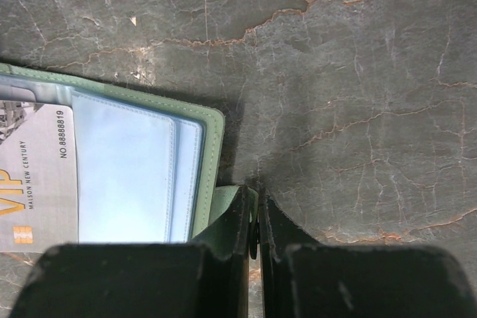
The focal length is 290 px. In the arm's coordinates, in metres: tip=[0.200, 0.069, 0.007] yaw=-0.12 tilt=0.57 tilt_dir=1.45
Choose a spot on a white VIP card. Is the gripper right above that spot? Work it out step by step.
White VIP card: pixel (28, 197)
Spot straight below the gripper: (255, 188)
Offset right in the picture ≈ -0.117 m
Offset up in the picture ≈ -0.001 m
Picture right, in the arm's axes = (cos(yaw), sin(yaw)) = (cos(-0.12), sin(-0.12)) = (0.993, -0.120)
Picture up, in the arm's axes = (-sin(yaw), cos(yaw)) = (0.120, 0.993)
Move = offset right × picture right + offset up × picture up = -0.117 × (0.993, -0.120) + (-0.001) × (0.120, 0.993) = (-0.116, 0.013) m
Target = tip + move = (0.200, 0.069) + (-0.116, 0.013) = (0.084, 0.082) m
Length of the move = √((-0.116)² + 0.013²) = 0.117 m
Lined up (within 0.02 m)? 0.117 ≥ 0.02, so no
